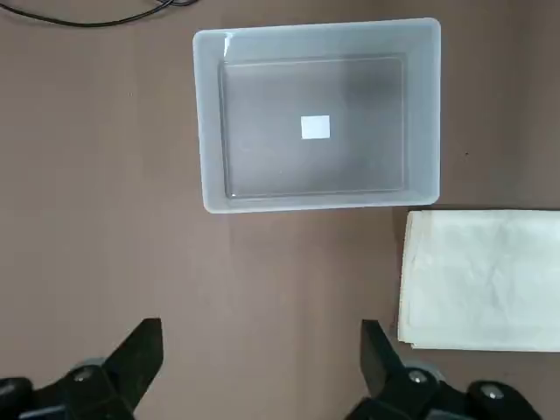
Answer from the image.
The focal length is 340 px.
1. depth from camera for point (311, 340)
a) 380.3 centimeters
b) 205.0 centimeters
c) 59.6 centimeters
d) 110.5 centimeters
c
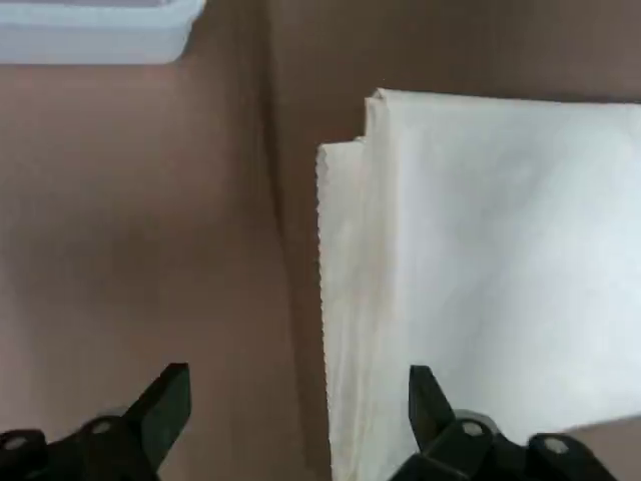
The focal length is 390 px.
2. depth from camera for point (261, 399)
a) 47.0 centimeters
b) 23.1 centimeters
b
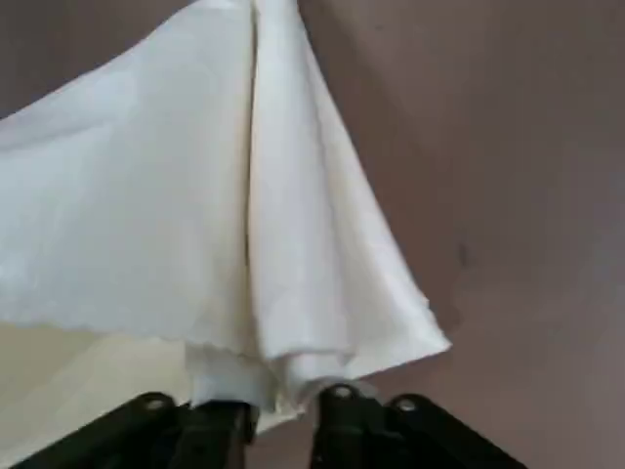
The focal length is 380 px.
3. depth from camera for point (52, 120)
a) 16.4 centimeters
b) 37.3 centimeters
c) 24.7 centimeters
a
